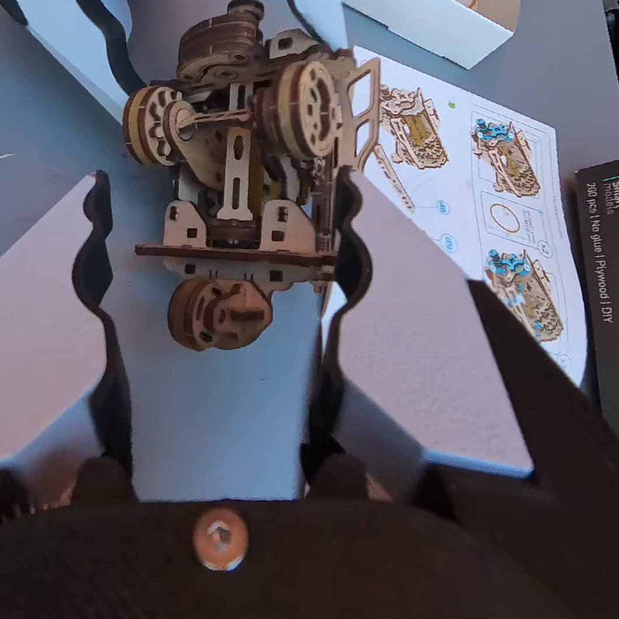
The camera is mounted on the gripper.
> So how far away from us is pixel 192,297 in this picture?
14.1 centimeters
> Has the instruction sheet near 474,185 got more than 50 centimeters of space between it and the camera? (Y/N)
N
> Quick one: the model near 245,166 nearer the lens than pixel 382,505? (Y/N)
N
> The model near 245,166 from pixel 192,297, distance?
4.3 centimeters
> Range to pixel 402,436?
7.2 centimeters
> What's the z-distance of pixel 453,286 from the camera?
9.6 centimeters
